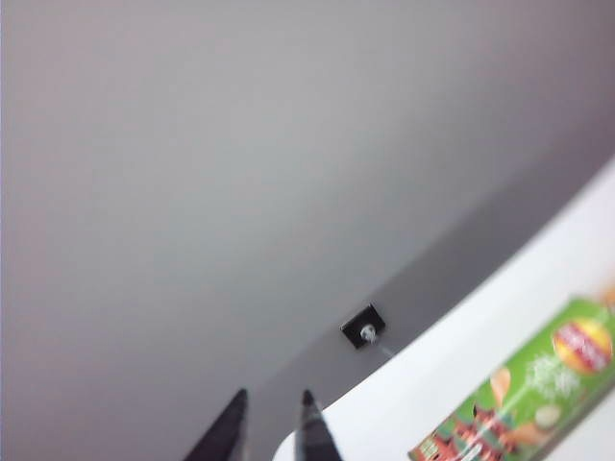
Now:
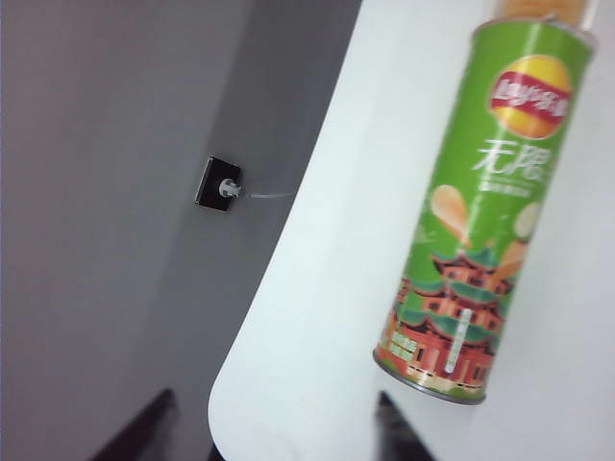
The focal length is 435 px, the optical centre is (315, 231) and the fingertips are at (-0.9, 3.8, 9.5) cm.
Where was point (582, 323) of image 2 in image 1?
out of view
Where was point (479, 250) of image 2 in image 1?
[505, 413]
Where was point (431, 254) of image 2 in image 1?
[475, 401]
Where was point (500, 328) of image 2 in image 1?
out of view
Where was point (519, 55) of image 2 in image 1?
[588, 318]
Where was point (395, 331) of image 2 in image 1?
[428, 439]
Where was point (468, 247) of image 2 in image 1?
[499, 408]
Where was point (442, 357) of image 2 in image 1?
out of view
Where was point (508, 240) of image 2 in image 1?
[527, 419]
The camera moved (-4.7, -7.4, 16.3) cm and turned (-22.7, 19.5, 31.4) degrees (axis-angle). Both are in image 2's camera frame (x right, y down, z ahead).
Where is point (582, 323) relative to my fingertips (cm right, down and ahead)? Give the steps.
Same point in image 1: out of view, so can't triangulate
Depth ≈ 26.4 cm
Right of the camera = (x - centre x) × depth / focal length = (582 - 315) × 26.4 / 435 = 16.2 cm
Down from the camera = (y - centre y) × depth / focal length = (323 - 231) × 26.4 / 435 = 5.6 cm
From the fingertips = (right, down, depth) - fingertips = (16.2, 5.6, 26.4) - (-0.9, 3.8, 9.5) = (17.1, 1.8, 16.9) cm
Between the fingers? no
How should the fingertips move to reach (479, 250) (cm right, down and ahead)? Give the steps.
Same point in image 1: (505, 413)
Lens distortion: small
Without the rotation = (505, 413) rotated by (22.7, -19.5, -31.4) degrees = (360, 160)
Shift in x = 360 - 479 = -119 px
Pixels from centre = 360 - 315 = 45 px
Depth = (focal length × move right - pixels from centre × move ahead) / shift = (435 × (-4.7) - 45 × 16.3) / (-119) = (-2044.5 - 733.5) / (-119) = -2778 / (-119) = 23.3 cm
Right of the camera = (x - centre x) × depth / focal length = (479 - 315) × 23.3 / 435 = 8.8 cm
Down from the camera = (y - centre y) × depth / focal length = (250 - 231) × 23.3 / 435 = 1.0 cm
From the fingertips = (right, down, depth) - fingertips = (8.8, 1.0, 23.3) - (-0.9, 3.8, 9.5) = (9.7, -2.8, 13.8) cm
Between the fingers? no
